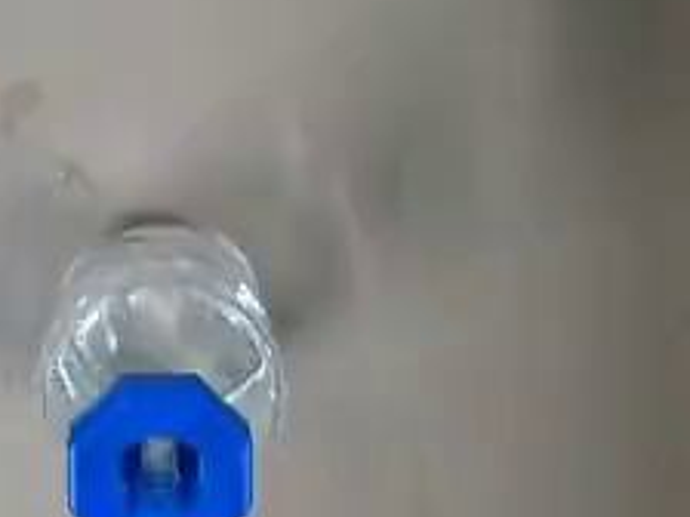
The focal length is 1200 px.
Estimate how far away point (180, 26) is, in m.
0.31
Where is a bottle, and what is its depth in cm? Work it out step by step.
Location: (155, 300)
Opposite edges: (55, 323), (273, 333)
Span in pixels = sqrt((273 - 55)**2 + (333 - 323)**2) = 218 px
Actual span ~ 5.0 cm
Depth = focal length * actual span / span in pixels = 1200 * 5.0 / 218 = 27.5 cm
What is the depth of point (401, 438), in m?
0.33
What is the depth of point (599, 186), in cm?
32.0
